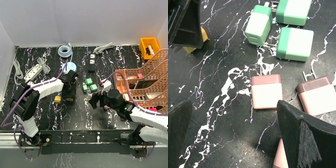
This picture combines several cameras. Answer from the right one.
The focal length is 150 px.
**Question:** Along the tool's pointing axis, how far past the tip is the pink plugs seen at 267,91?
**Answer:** 42 mm.

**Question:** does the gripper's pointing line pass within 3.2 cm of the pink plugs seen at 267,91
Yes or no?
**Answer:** No.

